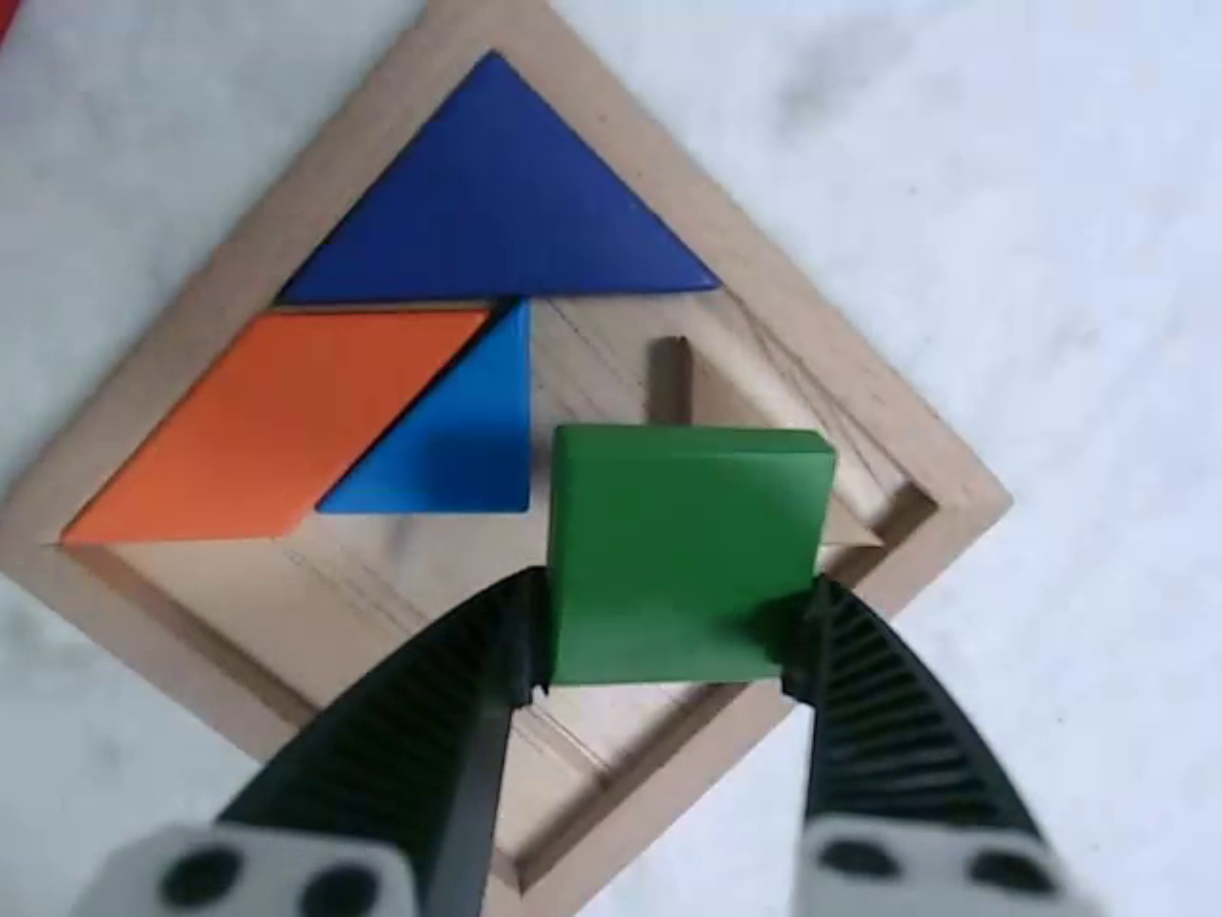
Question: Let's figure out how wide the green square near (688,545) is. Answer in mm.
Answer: 38 mm.

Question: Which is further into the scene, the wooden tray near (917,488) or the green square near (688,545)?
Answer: The wooden tray.

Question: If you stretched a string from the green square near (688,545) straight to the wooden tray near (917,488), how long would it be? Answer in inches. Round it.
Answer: 2 in.

